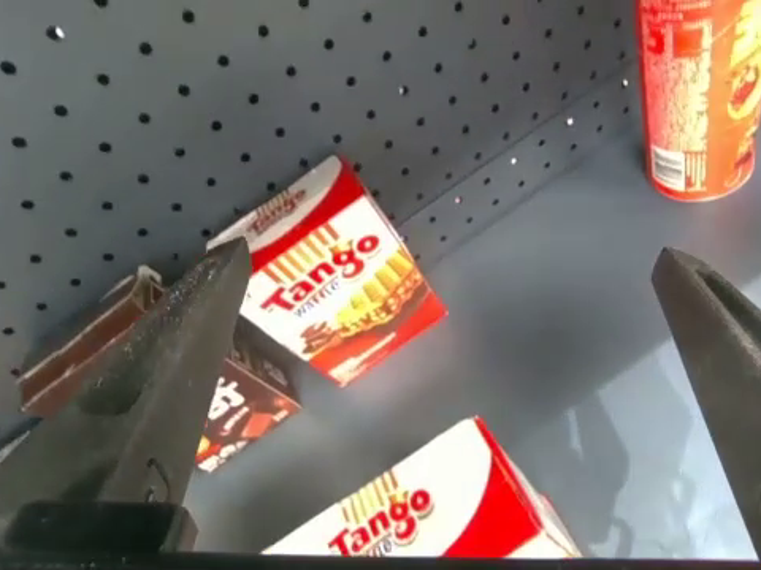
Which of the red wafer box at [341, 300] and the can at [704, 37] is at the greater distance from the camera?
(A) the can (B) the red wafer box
(B)
